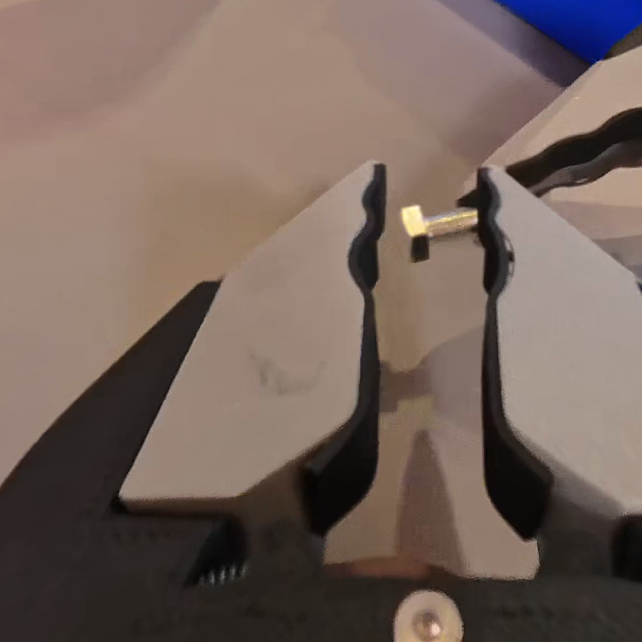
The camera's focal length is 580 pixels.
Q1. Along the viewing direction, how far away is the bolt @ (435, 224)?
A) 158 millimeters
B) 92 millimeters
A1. A

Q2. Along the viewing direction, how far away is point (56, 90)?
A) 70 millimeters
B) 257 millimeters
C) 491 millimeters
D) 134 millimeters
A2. B

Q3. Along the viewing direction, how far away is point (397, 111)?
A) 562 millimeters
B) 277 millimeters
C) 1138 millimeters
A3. B

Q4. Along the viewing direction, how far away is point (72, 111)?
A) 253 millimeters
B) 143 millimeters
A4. A

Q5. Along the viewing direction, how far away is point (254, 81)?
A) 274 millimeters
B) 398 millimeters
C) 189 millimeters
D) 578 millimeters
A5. A

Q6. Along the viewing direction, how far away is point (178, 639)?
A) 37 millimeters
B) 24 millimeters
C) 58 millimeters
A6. C

